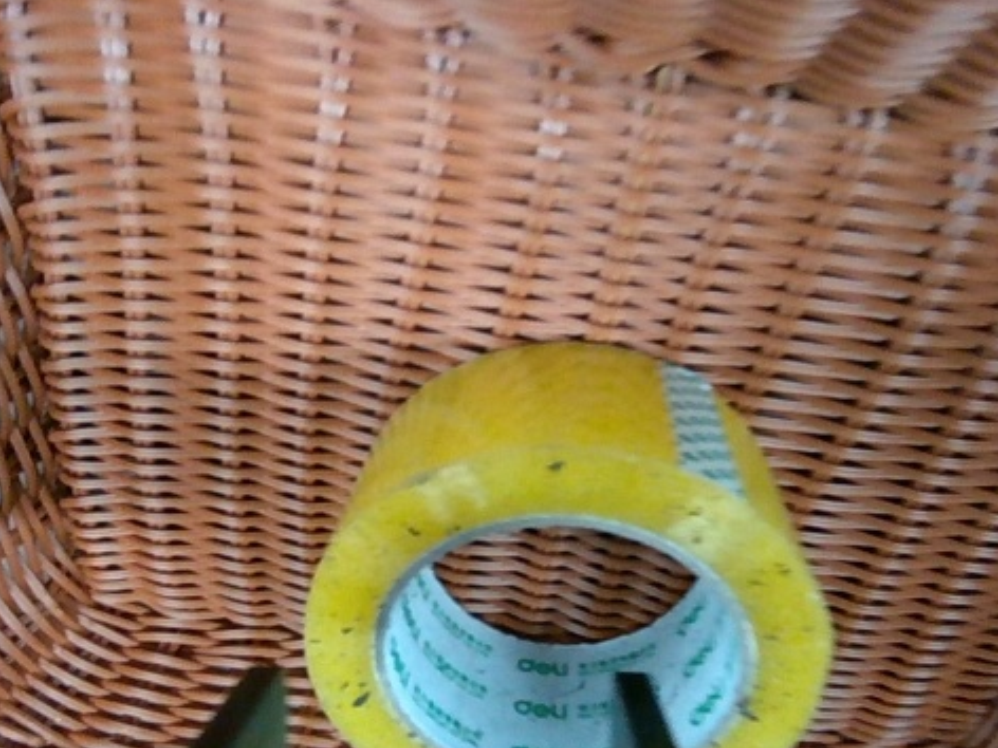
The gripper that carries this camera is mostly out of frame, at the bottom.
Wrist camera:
range to the tape at [536, 440] from gripper tips (inches)	2.5
